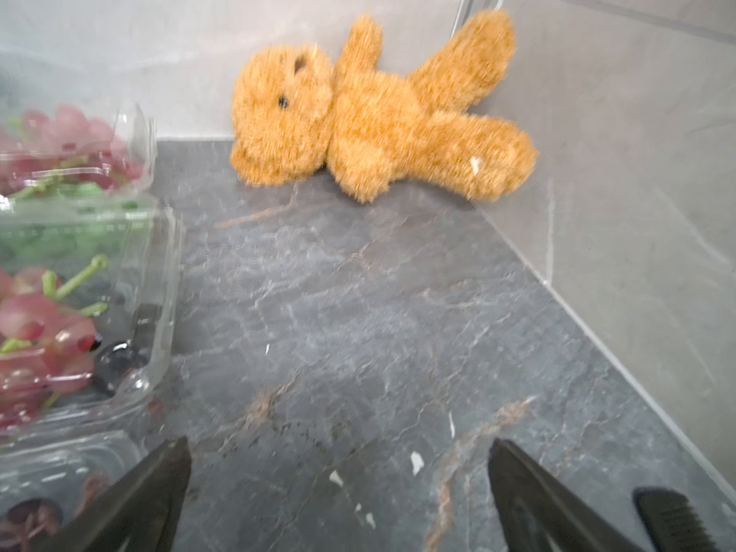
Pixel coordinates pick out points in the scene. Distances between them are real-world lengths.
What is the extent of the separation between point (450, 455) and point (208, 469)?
13.8 cm

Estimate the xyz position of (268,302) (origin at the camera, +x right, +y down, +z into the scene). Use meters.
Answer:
(-0.078, 0.019, 0.235)

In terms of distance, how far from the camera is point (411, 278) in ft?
0.936

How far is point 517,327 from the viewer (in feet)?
0.895

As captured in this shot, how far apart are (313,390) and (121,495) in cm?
14.2

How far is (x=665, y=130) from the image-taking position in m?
0.285

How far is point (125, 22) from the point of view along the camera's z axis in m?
0.296

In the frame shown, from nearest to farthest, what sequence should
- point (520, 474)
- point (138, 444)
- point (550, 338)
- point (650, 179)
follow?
point (520, 474) < point (138, 444) < point (550, 338) < point (650, 179)

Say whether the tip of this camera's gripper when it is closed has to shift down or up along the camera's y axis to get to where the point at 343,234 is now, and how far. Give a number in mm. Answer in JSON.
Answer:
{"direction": "up", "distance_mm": 89}

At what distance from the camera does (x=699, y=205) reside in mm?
270

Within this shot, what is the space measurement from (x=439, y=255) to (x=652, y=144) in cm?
20.1

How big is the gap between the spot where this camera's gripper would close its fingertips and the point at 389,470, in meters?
0.100

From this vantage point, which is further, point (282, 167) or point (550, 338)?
point (282, 167)

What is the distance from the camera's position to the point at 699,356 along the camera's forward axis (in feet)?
0.910

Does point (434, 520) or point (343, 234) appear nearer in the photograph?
point (434, 520)

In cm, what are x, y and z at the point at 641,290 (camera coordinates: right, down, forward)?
(25.4, 1.2, 31.1)

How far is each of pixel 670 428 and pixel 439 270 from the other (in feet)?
0.641

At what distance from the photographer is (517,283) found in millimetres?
312

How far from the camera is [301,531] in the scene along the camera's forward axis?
0.150 m

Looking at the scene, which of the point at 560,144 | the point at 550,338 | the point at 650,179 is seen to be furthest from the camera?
the point at 560,144

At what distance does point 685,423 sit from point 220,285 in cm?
36.7

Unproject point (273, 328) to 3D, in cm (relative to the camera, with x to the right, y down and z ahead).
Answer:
(-7.0, 3.6, 22.1)

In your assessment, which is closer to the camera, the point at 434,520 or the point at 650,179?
the point at 434,520

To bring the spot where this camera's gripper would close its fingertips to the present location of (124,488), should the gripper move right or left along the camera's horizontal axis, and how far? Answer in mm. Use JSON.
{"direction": "left", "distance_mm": 44}

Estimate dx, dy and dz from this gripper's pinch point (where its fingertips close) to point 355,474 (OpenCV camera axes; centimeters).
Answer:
(-0.1, 5.3, 7.7)

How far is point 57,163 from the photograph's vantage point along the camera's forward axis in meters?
0.187

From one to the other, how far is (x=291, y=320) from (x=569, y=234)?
0.321 metres
